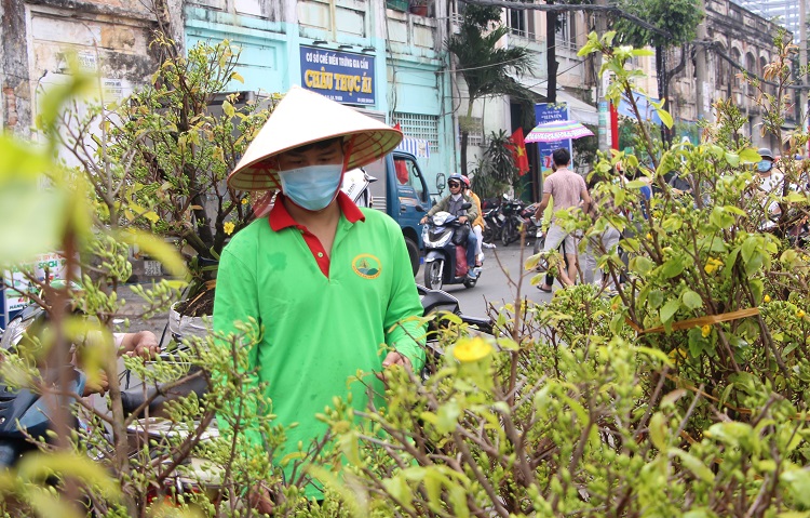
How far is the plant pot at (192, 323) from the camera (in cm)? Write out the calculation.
Opposite edges: (168, 320), (212, 320)
Physical size ≈ 22.8 cm
Apparent size = 212 - 168 = 44 px
Focal length ≈ 870 px
Depth = focal length · physical size / apparent size = 870 · 22.8 / 44 = 450.8 cm
